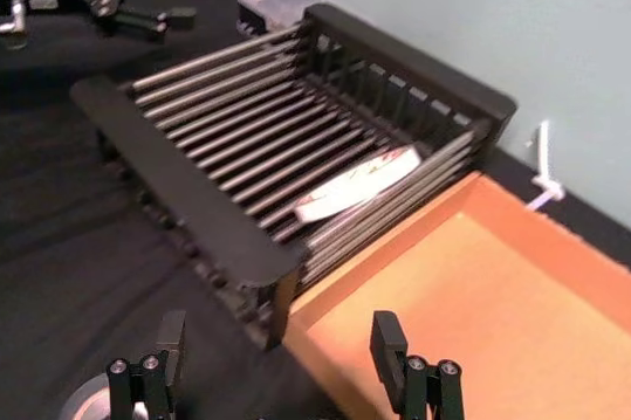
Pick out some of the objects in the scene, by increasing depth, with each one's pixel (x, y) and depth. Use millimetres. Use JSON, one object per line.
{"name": "white plastic object", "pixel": [362, 183], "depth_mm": 287}
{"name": "white plastic object", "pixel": [553, 190], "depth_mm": 393}
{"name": "black dish rack", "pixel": [220, 146], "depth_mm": 411}

